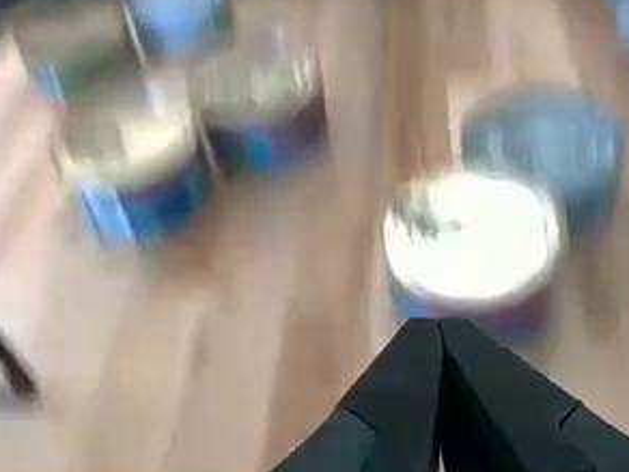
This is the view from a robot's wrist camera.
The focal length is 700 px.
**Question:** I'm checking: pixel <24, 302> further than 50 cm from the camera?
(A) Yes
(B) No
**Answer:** B

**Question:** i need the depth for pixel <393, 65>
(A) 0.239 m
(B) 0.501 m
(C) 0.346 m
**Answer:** B

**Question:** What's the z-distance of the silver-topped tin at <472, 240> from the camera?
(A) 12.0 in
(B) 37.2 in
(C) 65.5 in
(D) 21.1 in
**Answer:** A

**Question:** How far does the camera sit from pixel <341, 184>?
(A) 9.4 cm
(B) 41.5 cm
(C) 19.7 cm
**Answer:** B

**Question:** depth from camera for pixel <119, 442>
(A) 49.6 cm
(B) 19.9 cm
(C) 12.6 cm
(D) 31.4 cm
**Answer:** D

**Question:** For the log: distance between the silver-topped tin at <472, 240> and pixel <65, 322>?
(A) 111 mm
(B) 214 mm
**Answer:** B

